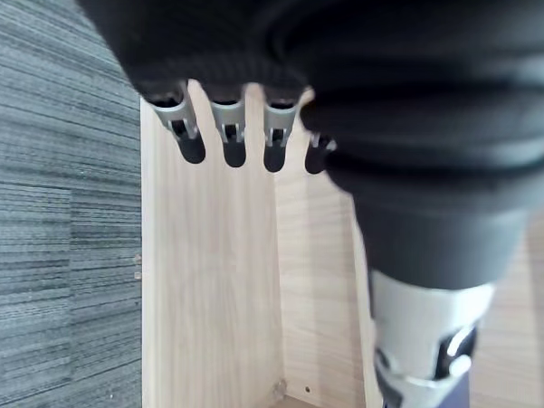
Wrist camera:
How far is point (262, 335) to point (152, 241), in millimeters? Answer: It comes to 347 millimeters.
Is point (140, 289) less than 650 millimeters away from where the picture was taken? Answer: Yes
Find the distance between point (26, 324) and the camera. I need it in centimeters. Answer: It's 38.7 centimeters away.
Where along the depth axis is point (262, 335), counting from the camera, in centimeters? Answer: 65.1 centimeters.
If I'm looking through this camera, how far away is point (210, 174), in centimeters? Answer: The camera is 60.3 centimeters from point (210, 174).
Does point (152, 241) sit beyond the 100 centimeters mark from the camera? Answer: No
